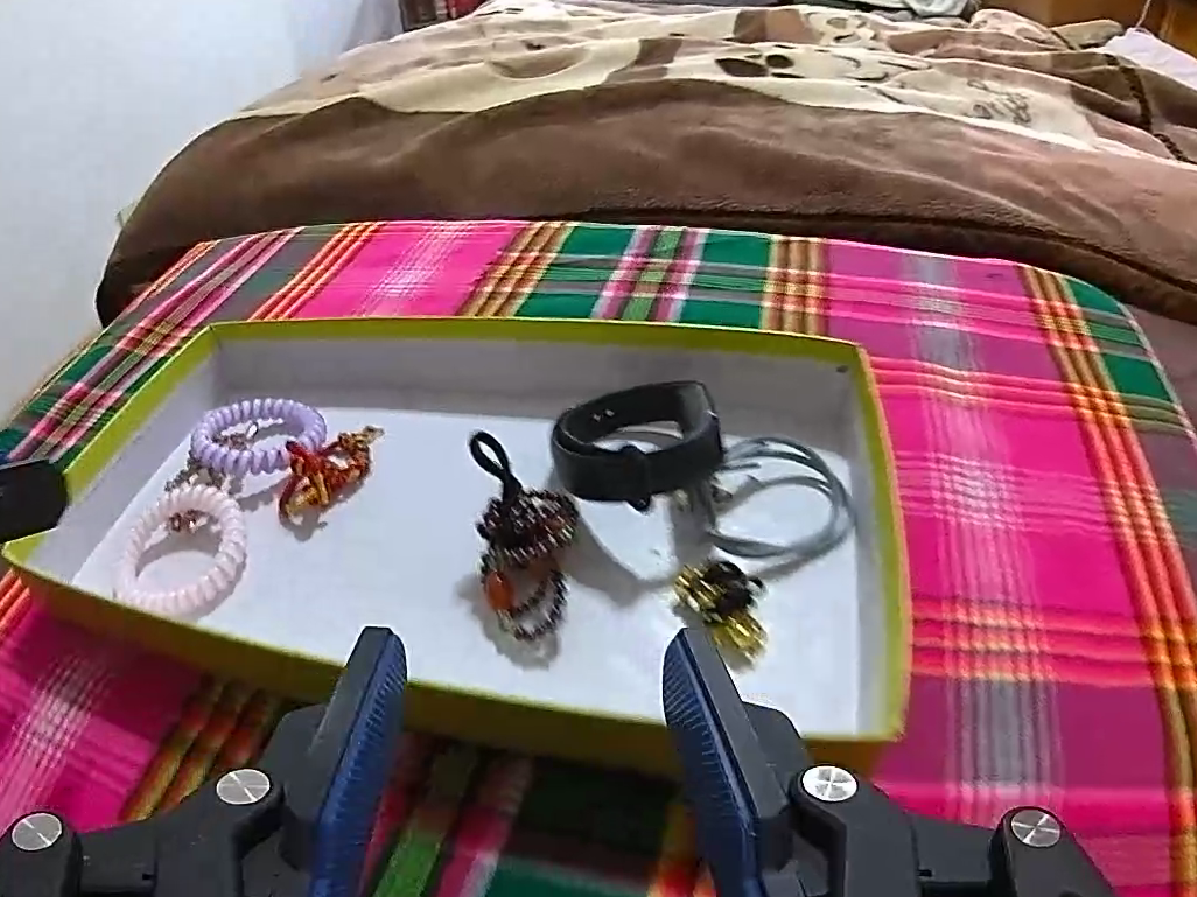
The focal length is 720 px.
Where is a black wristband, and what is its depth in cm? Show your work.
Pixel: (595, 471)
Edges: (556, 469), (719, 429)
Size in pixels = sqrt((719 - 556)**2 + (469 - 429)**2) = 168 px
Physical size ~ 5.0 cm
Distance = focal length * physical size / size in pixels = 720 * 5.0 / 168 = 21.4 cm
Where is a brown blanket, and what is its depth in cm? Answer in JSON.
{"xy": [985, 134], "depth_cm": 66.8}
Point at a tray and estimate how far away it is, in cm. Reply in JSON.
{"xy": [394, 556], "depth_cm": 22.7}
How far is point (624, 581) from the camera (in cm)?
20.8
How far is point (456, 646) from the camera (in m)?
0.199
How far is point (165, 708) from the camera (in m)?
0.192
